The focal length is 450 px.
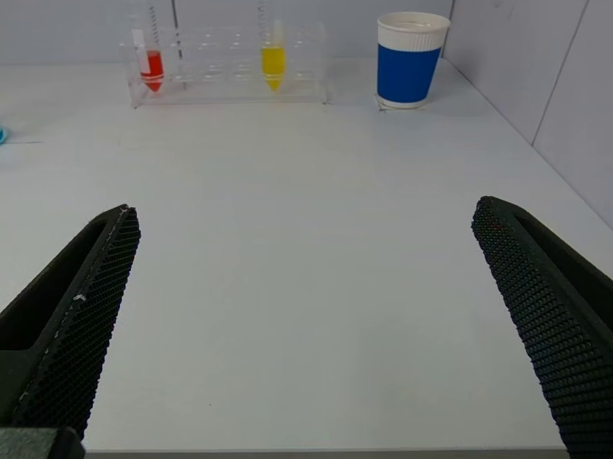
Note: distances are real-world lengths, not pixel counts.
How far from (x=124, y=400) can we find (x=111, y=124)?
35.9 cm

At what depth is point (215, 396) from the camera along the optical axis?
23.1 centimetres

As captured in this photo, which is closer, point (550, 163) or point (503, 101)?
point (550, 163)

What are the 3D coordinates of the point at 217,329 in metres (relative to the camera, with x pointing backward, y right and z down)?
(-0.265, -0.054, 0.061)

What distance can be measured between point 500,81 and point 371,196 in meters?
0.260

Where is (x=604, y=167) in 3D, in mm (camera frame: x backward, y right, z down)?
(-368, 234, -49)

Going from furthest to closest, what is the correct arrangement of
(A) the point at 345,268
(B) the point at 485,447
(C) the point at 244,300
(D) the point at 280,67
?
(D) the point at 280,67 > (A) the point at 345,268 > (C) the point at 244,300 > (B) the point at 485,447

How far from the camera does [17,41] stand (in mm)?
634

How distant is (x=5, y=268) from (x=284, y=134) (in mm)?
288

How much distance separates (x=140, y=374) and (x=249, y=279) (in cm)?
9.4

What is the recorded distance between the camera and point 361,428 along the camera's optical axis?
0.220 metres

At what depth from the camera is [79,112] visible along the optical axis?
0.515 metres

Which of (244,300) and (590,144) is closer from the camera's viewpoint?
(244,300)

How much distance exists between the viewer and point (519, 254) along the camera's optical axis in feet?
0.345

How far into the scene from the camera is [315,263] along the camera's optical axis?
31.5 cm

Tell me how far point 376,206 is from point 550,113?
20.4cm

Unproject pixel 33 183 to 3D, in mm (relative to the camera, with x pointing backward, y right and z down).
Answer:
(-388, -251, -42)

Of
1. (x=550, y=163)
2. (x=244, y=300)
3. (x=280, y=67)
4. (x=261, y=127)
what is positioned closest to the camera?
(x=244, y=300)

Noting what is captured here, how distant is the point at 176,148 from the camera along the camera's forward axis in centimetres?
44.4

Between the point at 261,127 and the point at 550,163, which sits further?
the point at 261,127

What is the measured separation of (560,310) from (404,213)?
27.9cm

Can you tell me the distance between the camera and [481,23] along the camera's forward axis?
22.46 inches

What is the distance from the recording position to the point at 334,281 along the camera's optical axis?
0.302m
